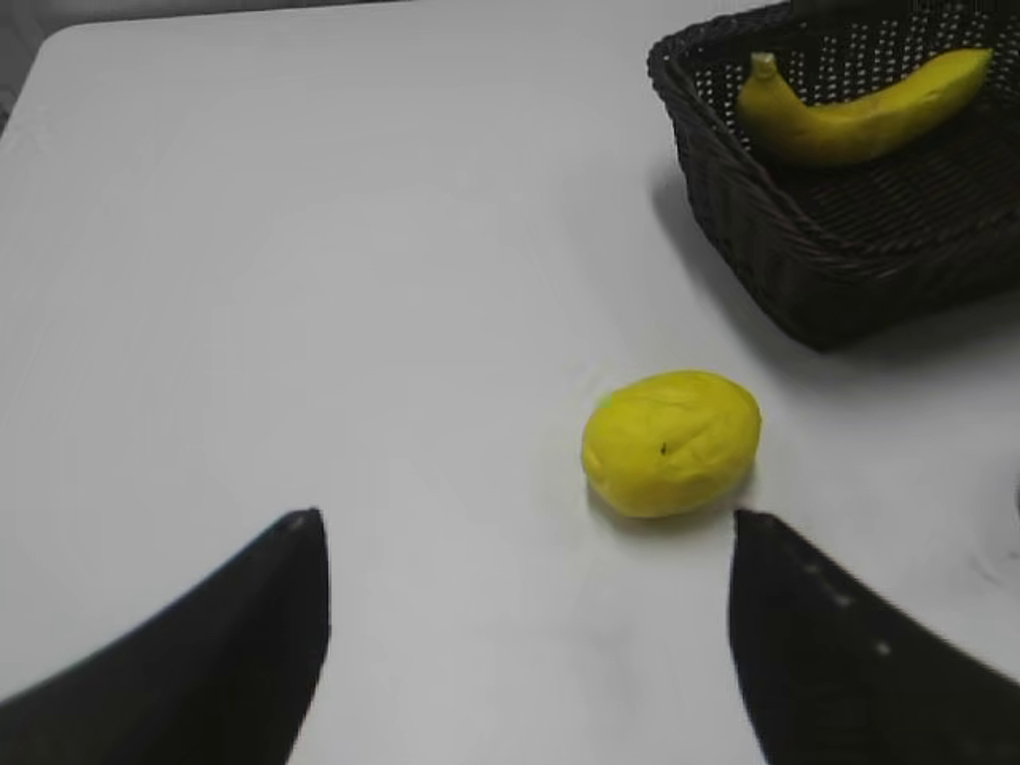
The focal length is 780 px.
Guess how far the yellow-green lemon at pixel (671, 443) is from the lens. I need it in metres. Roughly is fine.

0.33 metres

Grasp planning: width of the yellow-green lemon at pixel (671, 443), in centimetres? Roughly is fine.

8 centimetres

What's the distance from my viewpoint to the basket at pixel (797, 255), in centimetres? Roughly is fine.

35 centimetres

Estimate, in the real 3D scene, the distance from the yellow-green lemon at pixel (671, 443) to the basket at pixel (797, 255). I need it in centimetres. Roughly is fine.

10 centimetres

